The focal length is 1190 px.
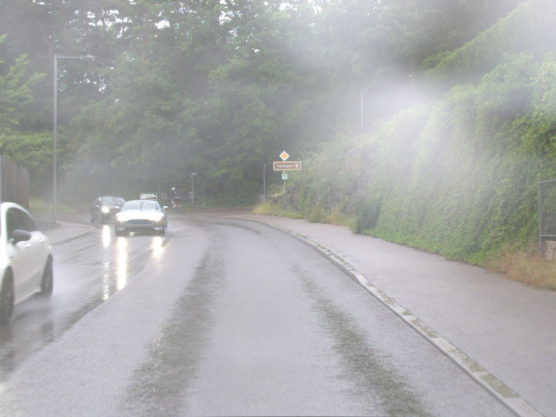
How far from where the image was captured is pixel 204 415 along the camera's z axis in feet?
26.9

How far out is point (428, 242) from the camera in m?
27.0

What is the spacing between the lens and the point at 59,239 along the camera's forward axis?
1673 centimetres

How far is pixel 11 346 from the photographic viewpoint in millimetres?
13779

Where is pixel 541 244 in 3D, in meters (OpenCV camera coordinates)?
(4.17, 0.57, 18.77)

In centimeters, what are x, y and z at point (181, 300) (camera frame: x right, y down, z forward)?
(-136, 129, 1681)

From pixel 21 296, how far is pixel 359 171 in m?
31.9

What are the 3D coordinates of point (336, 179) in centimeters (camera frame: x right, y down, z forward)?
(260, -128, 5323)

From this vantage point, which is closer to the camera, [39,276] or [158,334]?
[158,334]

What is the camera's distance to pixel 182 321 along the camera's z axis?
1389cm

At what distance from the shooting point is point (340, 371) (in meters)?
10.0

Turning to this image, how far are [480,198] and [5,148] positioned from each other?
2991cm

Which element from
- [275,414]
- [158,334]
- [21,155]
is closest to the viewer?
[275,414]

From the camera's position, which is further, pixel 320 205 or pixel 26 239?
pixel 320 205

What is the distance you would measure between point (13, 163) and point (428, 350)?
36.1m

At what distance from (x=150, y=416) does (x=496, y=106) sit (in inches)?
606

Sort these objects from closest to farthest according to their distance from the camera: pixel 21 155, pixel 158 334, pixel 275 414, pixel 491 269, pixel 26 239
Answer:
pixel 275 414
pixel 158 334
pixel 26 239
pixel 491 269
pixel 21 155

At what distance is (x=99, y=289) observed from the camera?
1817cm

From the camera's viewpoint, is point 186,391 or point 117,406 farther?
point 186,391

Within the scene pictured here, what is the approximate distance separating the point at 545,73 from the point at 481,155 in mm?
3636

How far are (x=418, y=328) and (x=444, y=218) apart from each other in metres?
14.1

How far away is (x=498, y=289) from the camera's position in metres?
17.2

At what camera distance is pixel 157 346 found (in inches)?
471
